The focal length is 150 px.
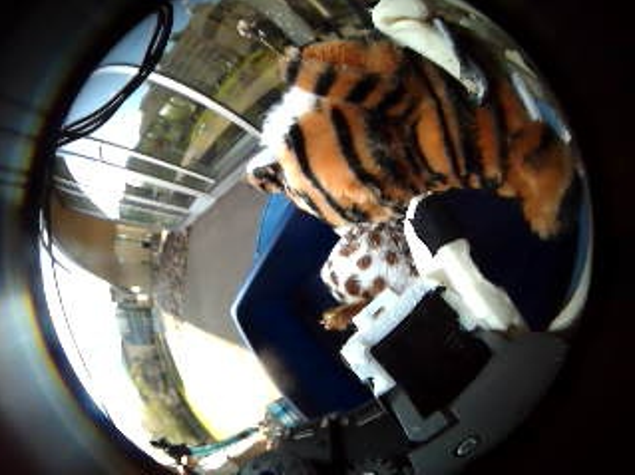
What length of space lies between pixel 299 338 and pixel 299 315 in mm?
38

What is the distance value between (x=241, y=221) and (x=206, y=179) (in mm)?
940

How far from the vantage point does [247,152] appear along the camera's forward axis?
147.5 centimetres

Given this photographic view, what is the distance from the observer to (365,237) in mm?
108

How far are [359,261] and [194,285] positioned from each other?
12.277ft

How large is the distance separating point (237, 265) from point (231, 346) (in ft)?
3.855

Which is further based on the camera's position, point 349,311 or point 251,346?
point 251,346

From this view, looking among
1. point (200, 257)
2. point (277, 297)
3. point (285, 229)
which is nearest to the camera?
point (285, 229)

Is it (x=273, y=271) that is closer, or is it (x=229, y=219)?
(x=273, y=271)

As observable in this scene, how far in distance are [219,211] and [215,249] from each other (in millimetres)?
611

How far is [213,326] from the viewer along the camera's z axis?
75.48 inches

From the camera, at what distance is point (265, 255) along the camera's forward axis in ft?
0.461

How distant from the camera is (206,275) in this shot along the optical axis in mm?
2207

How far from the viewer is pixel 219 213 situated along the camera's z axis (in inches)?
84.71

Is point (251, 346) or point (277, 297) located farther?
point (277, 297)

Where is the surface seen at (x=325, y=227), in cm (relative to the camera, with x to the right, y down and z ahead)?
(0.9, -1.1, 16.5)

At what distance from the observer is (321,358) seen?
0.167 m

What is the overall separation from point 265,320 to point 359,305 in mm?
136

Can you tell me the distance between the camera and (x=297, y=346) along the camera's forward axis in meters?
0.167

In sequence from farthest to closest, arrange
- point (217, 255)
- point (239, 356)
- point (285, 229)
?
point (217, 255)
point (239, 356)
point (285, 229)

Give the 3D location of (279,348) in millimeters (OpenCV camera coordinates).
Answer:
(-44, 133, 153)

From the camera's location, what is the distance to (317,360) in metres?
0.162

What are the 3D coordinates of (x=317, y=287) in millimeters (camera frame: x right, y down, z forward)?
(0, 70, 208)
